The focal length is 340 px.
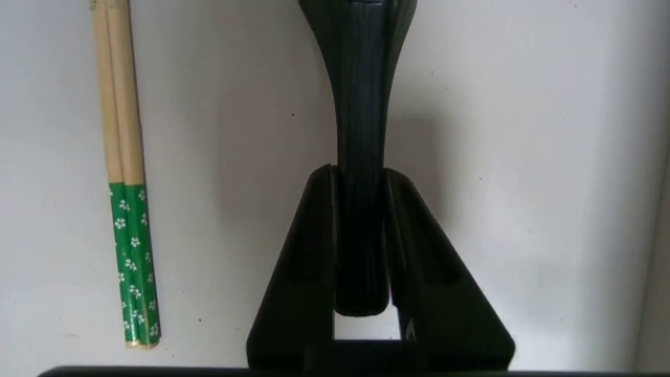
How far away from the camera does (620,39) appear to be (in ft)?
0.424

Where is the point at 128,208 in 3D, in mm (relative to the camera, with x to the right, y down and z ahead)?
(-87, 9, 144)

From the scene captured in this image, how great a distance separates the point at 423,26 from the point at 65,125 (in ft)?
0.501

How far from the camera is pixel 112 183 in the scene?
14.3 centimetres

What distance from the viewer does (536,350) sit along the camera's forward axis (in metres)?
0.150

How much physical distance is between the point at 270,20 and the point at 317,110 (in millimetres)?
40

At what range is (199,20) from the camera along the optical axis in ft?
0.446

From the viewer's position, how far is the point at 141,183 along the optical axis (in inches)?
5.71

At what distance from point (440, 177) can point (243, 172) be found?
0.081 metres

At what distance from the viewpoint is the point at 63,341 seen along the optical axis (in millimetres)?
158

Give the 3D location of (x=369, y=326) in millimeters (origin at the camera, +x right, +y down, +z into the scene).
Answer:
(15, 59, 147)

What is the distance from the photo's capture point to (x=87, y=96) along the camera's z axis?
0.142 meters

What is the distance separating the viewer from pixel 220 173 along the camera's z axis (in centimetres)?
14.4

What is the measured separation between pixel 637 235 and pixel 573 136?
0.049 m
